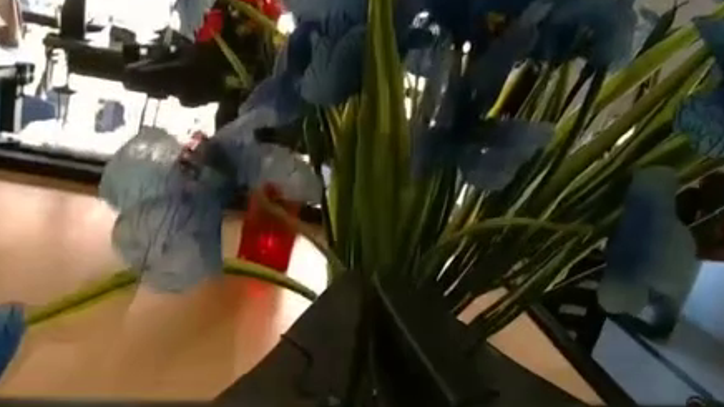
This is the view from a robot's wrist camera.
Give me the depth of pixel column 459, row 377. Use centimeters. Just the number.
6.5

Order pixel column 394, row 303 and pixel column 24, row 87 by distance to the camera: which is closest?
pixel column 394, row 303

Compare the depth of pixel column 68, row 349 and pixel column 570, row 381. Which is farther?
pixel column 570, row 381

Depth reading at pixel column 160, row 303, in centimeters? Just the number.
46.5

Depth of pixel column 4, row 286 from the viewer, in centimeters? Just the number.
42.2

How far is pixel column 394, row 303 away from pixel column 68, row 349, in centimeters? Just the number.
36.9

